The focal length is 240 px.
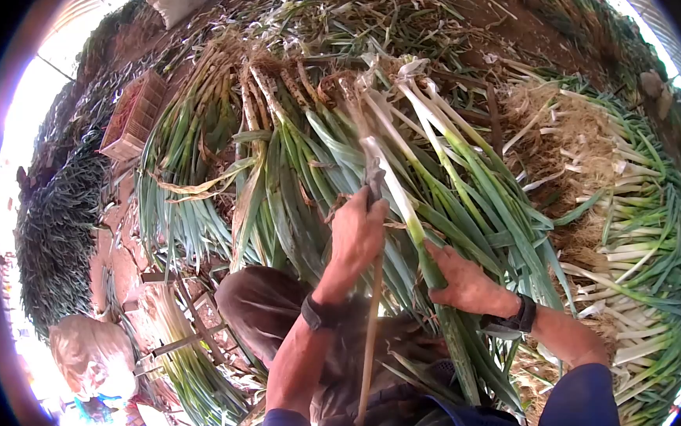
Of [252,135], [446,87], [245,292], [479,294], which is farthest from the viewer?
[446,87]

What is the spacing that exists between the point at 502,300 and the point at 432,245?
0.529ft

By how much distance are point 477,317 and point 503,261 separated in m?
0.18

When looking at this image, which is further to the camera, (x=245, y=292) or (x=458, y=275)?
(x=245, y=292)

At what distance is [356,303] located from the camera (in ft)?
1.42

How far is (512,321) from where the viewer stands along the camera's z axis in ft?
0.84

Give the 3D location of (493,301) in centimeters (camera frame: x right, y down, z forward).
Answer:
(21.4, 12.3, 27.3)

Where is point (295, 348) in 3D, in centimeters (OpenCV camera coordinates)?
(-6.5, 18.4, 28.8)

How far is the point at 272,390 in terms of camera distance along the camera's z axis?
267 millimetres

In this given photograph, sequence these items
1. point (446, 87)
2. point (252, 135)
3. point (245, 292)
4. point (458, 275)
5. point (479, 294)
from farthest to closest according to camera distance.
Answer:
1. point (446, 87)
2. point (252, 135)
3. point (245, 292)
4. point (458, 275)
5. point (479, 294)

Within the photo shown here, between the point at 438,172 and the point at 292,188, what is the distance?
0.39 meters

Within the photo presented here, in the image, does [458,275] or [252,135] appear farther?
[252,135]

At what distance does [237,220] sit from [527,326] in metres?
0.71

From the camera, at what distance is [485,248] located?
0.44 metres

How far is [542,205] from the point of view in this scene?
2.395ft

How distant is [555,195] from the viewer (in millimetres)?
662

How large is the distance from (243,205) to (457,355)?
2.008 feet

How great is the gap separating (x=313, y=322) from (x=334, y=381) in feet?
0.73

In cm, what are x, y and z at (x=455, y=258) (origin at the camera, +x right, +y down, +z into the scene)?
(18.9, 7.4, 36.0)

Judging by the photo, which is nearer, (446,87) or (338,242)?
(338,242)

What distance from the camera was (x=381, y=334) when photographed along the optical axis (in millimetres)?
468

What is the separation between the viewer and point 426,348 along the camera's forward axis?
454 mm

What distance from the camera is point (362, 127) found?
1.944 ft
